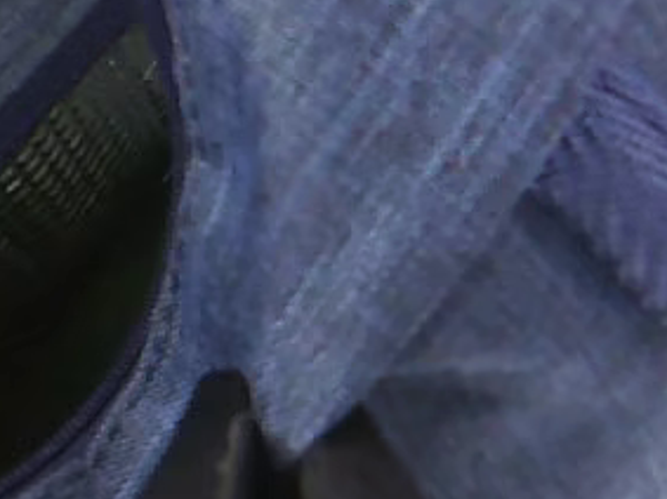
In this image, the depth of the point at (411, 210) is roughly 106 mm.
In this image, the depth of the point at (345, 215) is roughly 107 mm.
The point at (380, 497) lies at roughly 92 mm from the camera.
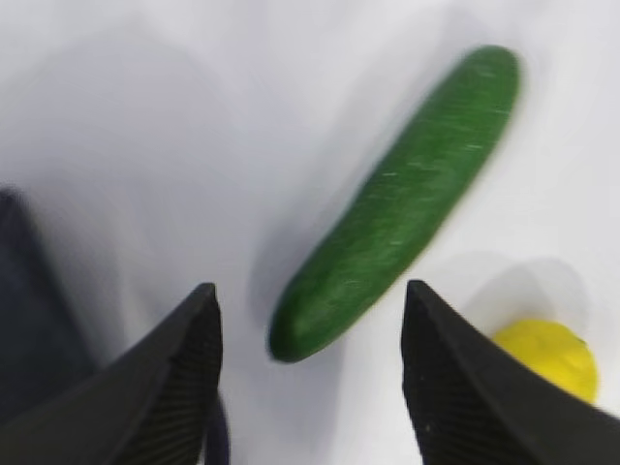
In this image, the depth of the point at (281, 416) is roughly 280 mm.
In this image, the depth of the point at (252, 431) is roughly 286 mm.
The point at (294, 400) lies at roughly 276 mm from the camera.
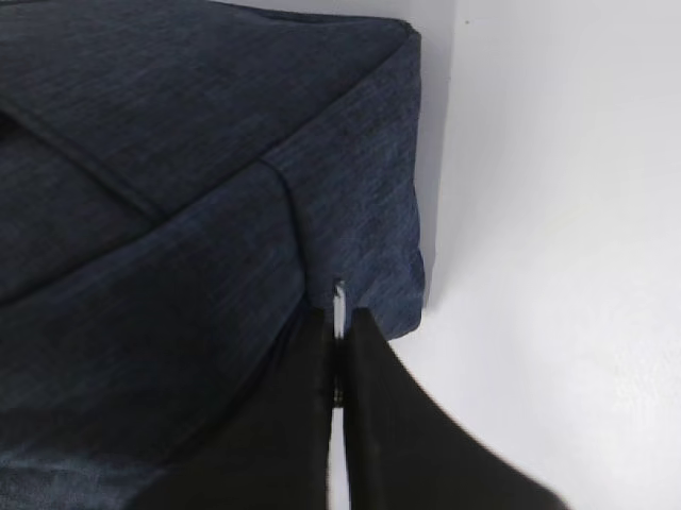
In this image, the depth of the point at (358, 322) is roughly 108 mm.
In this image, the depth of the point at (604, 273) is roughly 194 mm.
The point at (569, 321) lies at roughly 210 mm from the camera.
